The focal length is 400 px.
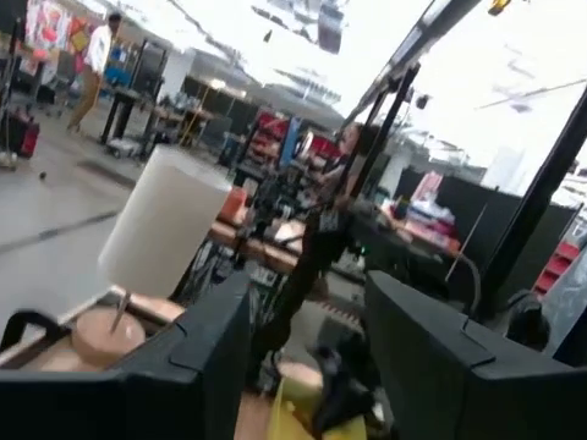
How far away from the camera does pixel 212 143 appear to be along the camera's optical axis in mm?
5374

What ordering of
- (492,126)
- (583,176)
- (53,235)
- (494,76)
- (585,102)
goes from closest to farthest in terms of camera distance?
(585,102), (53,235), (583,176), (494,76), (492,126)

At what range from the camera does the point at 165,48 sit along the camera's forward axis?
211.90 inches

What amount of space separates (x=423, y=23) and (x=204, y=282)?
232.3cm

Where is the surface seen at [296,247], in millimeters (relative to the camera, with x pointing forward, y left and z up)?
(2034, -12, -141)

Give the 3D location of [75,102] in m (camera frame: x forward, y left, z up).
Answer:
(5.321, 3.024, 1.634)

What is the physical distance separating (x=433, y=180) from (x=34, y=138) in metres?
4.550

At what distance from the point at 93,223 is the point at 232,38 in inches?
126.13

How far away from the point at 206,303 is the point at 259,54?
568.6cm

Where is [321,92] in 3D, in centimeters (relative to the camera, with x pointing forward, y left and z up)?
(534.7, -36.1, 171.4)

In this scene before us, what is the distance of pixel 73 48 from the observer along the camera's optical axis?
5019 millimetres

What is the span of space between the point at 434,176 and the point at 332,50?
6.860ft

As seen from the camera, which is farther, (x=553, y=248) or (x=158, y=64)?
(x=158, y=64)

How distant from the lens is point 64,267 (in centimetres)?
263.4

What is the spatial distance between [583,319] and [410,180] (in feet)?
9.616

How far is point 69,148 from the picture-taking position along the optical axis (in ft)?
17.126

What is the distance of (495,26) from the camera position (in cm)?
368.6

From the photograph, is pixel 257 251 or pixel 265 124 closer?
pixel 257 251

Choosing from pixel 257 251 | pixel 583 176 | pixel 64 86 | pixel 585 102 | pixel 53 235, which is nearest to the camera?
pixel 585 102

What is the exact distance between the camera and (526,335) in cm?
203.9

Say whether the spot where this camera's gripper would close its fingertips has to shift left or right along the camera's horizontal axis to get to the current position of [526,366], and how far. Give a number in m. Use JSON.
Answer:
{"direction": "right", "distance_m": 0.030}

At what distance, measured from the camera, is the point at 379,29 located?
4565 mm

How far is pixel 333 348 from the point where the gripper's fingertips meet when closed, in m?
0.444

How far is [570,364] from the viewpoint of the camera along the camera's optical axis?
7.488 ft

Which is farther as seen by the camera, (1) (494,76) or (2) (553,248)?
(1) (494,76)

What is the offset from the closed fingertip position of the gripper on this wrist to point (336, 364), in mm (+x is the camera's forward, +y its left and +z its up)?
(398, -50, -165)

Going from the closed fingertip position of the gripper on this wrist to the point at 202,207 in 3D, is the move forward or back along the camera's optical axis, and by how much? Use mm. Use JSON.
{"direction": "forward", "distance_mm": 571}
